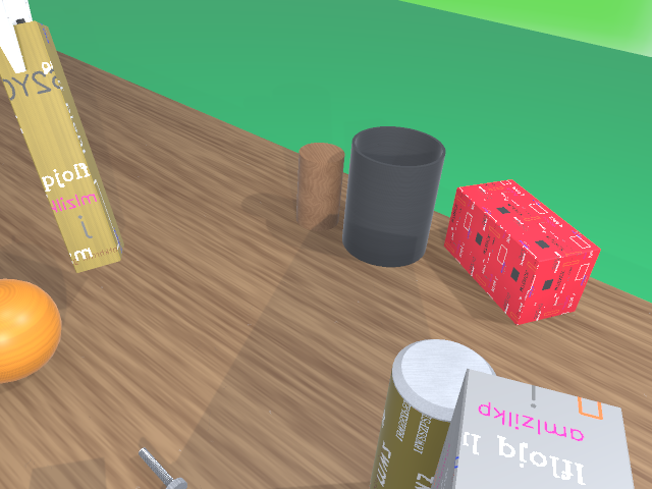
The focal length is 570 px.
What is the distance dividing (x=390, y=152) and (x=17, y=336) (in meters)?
0.381

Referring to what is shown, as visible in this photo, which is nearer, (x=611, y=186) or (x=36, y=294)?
(x=36, y=294)

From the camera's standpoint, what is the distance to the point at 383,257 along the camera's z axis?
22.37 inches

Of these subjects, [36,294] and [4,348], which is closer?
[4,348]

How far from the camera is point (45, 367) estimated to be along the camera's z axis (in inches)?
17.34

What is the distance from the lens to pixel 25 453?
0.379 m

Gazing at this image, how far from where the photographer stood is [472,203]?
0.550 meters

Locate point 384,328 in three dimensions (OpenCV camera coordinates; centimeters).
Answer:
(5.1, 7.3, 50.2)

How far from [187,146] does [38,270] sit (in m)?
0.291

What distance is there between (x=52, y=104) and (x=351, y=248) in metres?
0.301

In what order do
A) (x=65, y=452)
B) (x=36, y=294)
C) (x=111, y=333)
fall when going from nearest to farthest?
(x=65, y=452), (x=36, y=294), (x=111, y=333)

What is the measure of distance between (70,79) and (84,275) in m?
0.535

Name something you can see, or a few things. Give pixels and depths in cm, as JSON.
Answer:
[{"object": "cylinder", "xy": [319, 185], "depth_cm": 58.7}, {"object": "bolt", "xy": [162, 472], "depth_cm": 36.5}, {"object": "box", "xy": [519, 251], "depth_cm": 49.7}, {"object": "mug", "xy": [391, 195], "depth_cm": 52.8}]

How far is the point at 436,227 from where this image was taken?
640 mm

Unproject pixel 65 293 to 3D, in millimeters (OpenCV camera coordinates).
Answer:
(-234, 44, 510)

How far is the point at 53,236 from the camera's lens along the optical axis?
57.9 centimetres

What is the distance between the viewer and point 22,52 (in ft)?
1.319

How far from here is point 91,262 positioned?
45.4 centimetres
